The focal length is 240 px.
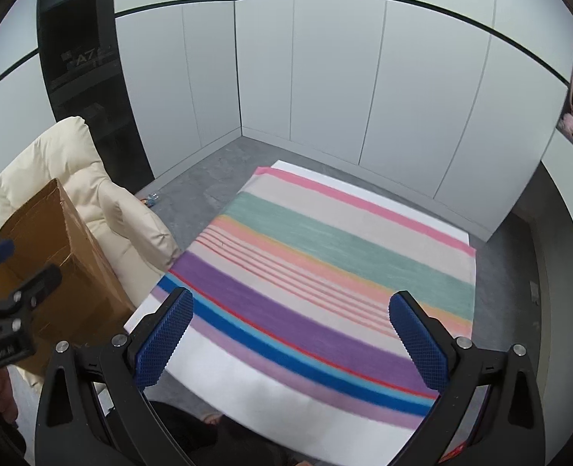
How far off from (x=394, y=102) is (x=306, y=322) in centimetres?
103.6

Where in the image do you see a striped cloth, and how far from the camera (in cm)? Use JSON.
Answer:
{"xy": [327, 273], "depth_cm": 40.1}

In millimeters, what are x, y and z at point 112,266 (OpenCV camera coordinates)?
(-414, 85, 446)

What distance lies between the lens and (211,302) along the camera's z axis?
361 millimetres

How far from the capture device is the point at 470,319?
32.5 cm

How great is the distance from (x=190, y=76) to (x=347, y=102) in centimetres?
86.5

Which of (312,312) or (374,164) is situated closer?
(312,312)

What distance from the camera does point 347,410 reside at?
0.25 metres

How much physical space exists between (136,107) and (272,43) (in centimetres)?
80.2

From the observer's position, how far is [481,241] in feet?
3.32

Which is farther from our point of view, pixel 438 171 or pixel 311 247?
pixel 438 171

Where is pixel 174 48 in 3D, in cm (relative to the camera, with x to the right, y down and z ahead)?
(-57.5, -92.7, 81.6)

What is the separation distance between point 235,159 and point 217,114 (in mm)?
332

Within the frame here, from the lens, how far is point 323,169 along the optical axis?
1355mm

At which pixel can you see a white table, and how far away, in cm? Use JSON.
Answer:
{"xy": [274, 406], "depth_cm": 26.1}

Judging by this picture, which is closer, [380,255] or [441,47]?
[380,255]

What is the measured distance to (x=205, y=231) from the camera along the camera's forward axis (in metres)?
0.45

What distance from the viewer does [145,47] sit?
2.250 feet

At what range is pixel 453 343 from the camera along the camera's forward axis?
61mm
